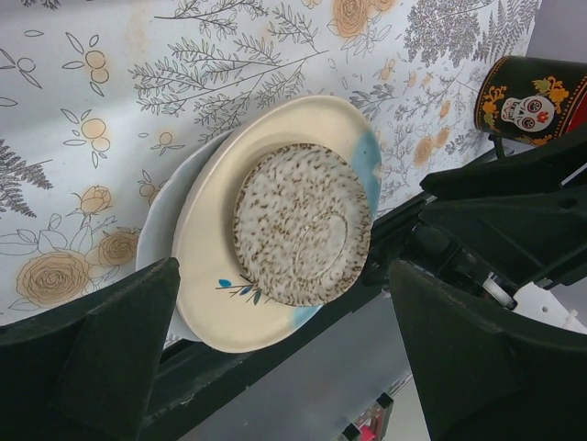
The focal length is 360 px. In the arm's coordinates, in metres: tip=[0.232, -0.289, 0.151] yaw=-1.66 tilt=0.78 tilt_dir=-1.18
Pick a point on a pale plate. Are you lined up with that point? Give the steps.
Pale plate: pixel (223, 308)
Spot straight below the gripper: (190, 199)
Offset right in the image ≈ 0.015 m
Offset up in the image ≈ -0.095 m
Image right, in the arm's axes = (cos(yaw), sin(yaw)) = (cos(-1.66), sin(-1.66)) = (-0.089, -0.996)
Image up, in the arm's axes = (-sin(yaw), cos(yaw)) = (0.996, -0.089)
Move = offset right * image right + offset up * image up = 0.015 * (-0.089, -0.996) + (-0.095) * (0.996, -0.089) = (-0.096, -0.006) m
New position = tip + move = (0.232, -0.289) + (-0.096, -0.006) = (0.136, -0.295) m
Length of the move = sqrt((-0.096)^2 + (-0.006)^2) = 0.096 m
Lined up (within 0.02 m)? 0.096 >= 0.02, so no
